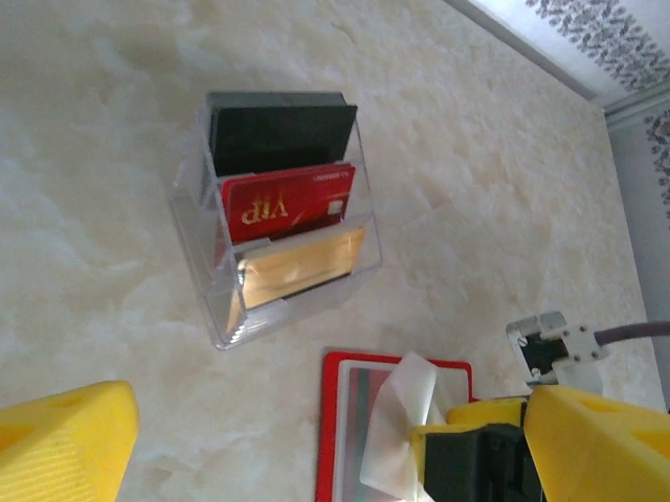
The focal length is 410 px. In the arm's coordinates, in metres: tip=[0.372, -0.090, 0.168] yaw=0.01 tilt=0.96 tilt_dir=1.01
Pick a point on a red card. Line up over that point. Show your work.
Red card: pixel (287, 203)
Where the gripper would land: (148, 389)
Offset right in the picture ≈ 0.047 m
Offset up in the picture ≈ 0.099 m
Picture right, in the arm's axes = (cos(yaw), sin(yaw)) = (cos(0.01), sin(0.01)) = (1.000, 0.010)
Picture up, in the arm's axes = (-sin(yaw), cos(yaw)) = (-0.010, 1.000)
Move = offset right · picture right + offset up · picture up = 0.047 · (1.000, 0.010) + 0.099 · (-0.010, 1.000) = (0.046, 0.099) m
New position = tip + move = (0.372, -0.090) + (0.046, 0.099) = (0.418, 0.009) m
Length of the move = √(0.046² + 0.099²) = 0.109 m
Lined up to begin with (within 0.02 m)? 0.109 ≥ 0.02, so no
